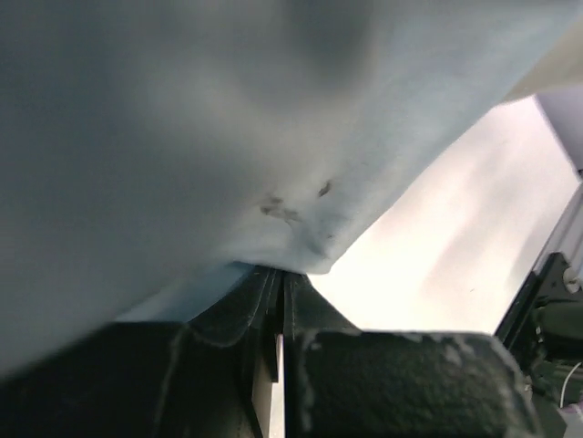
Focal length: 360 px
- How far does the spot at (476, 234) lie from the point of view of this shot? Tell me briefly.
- The depth is 371mm.
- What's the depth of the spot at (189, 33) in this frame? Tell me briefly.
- It's 206mm away.
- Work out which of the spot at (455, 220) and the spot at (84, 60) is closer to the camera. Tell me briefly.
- The spot at (84, 60), by the look of it.
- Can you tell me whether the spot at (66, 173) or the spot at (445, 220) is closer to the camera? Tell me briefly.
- The spot at (66, 173), it seems.
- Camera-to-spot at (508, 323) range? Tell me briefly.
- Approximately 367mm.
